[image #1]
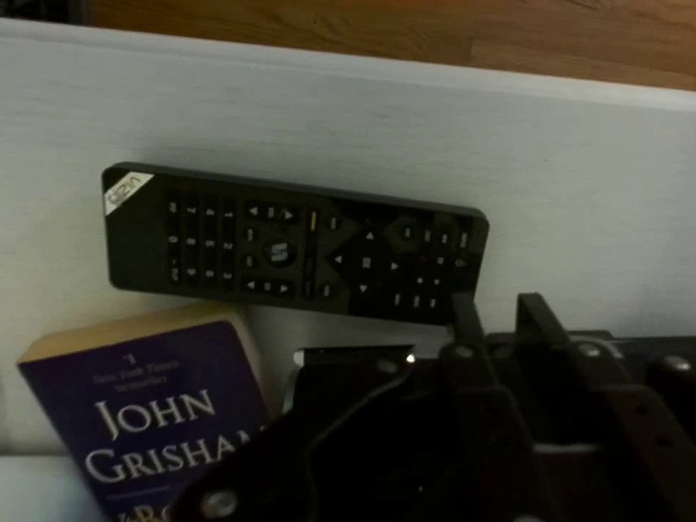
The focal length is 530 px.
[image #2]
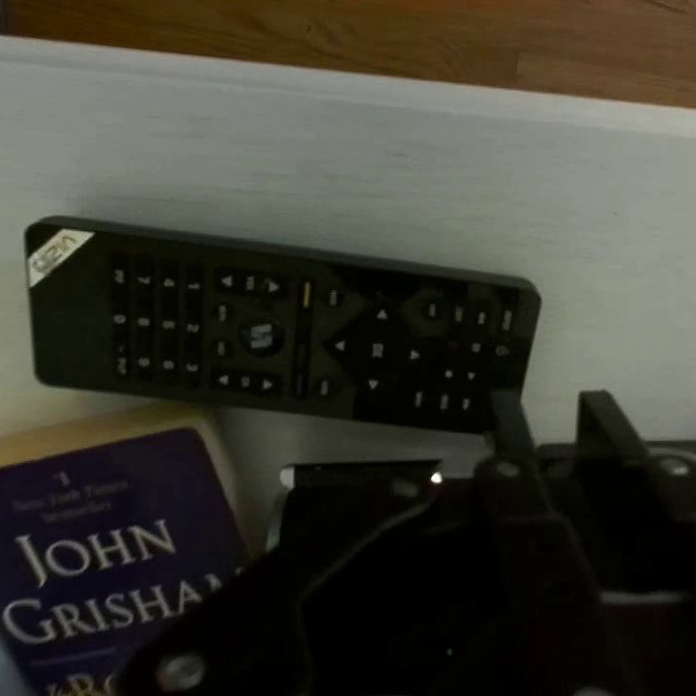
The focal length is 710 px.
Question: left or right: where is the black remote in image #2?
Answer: Left

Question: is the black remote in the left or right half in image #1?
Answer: Left

